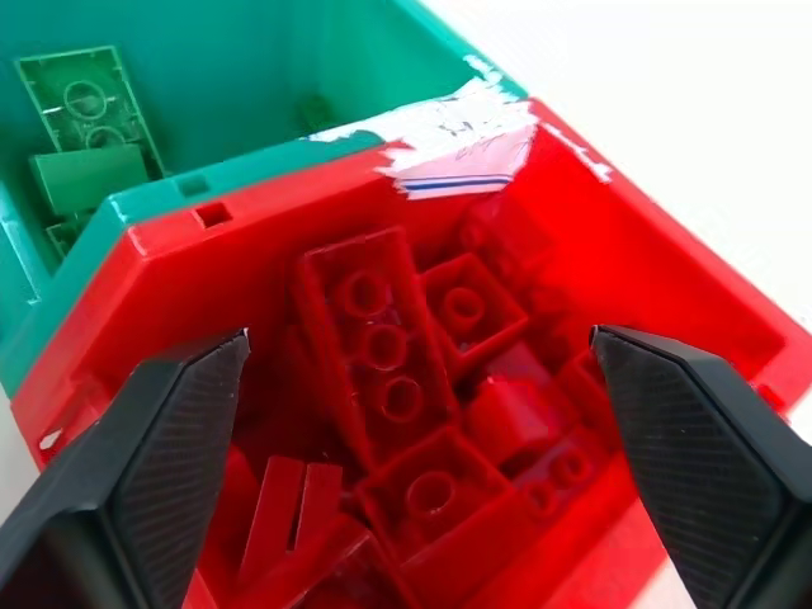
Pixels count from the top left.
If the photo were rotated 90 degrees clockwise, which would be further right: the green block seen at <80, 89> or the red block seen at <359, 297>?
the green block

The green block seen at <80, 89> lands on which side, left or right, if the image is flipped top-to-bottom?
left

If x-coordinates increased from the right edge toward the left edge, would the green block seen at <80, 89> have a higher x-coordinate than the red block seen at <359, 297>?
yes

